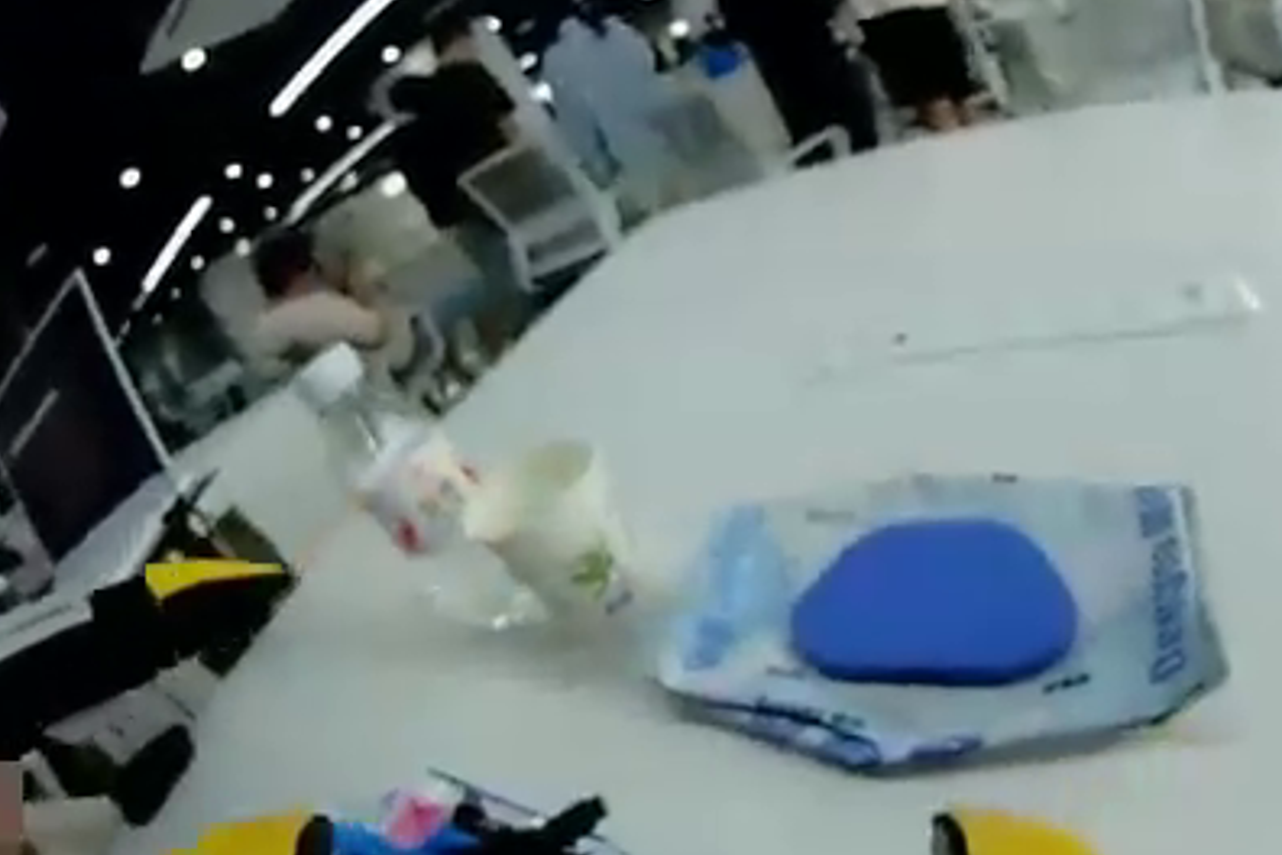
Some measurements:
If the photo were a map with north at the top, would the blue disc at pixel x=959, y=604 be south of the monitor at pixel x=69, y=432? Return JSON.
Answer:
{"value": "yes"}
After exchanging the positions of the monitor at pixel x=69, y=432 and the blue disc at pixel x=959, y=604, would the camera see the blue disc at pixel x=959, y=604 as the nearer of the two? Return JSON.
Answer:
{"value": "no"}
Tapping the blue disc at pixel x=959, y=604 on its right edge sends it which way, toward the centre or away from the centre of the image? Return JSON.
Answer:
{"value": "toward the centre"}
After mirroring the image left-to-right, would the monitor at pixel x=69, y=432 sit to the right or left of the blue disc at pixel x=959, y=604? Return JSON.
Answer:
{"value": "right"}
If this photo were rotated 90 degrees counterclockwise, would the monitor at pixel x=69, y=432 end up above or below the pale paper cup at pixel x=564, y=529? Return JSON.
Answer:
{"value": "below"}
